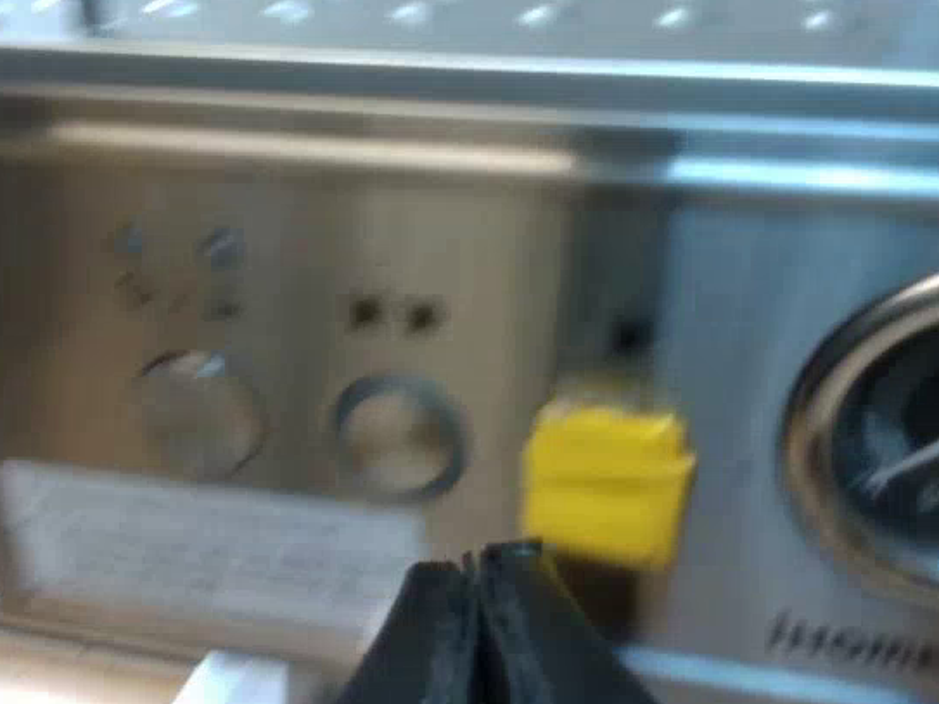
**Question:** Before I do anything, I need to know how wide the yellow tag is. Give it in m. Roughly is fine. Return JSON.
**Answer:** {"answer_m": 0.02}

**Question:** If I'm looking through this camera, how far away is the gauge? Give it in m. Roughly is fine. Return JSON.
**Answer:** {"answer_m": 0.13}

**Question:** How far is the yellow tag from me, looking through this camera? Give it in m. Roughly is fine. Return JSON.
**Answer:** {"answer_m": 0.14}

